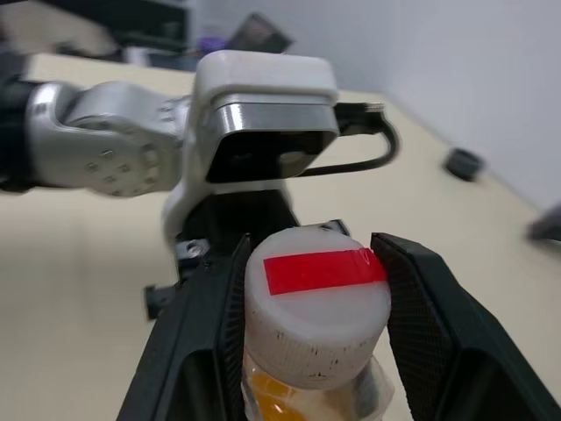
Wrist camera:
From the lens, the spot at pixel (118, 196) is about 8.4 in away.
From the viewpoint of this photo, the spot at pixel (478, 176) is 25.6 in away.
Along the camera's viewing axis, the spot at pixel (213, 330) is 2.5 in out.
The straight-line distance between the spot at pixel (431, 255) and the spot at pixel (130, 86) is 7.9 in.
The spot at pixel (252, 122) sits 4.2 in from the camera.
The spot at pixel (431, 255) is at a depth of 3.2 in.
